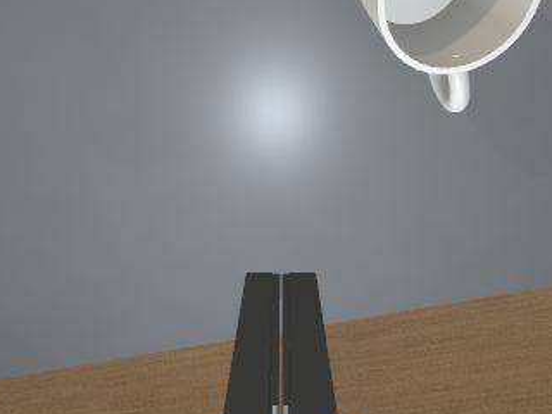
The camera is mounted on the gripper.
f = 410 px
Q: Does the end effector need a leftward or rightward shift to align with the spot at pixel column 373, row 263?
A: Right
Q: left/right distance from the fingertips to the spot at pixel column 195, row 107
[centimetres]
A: 6.4 centimeters to the left
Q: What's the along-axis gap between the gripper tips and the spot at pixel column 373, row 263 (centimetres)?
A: About 18.6 centimeters
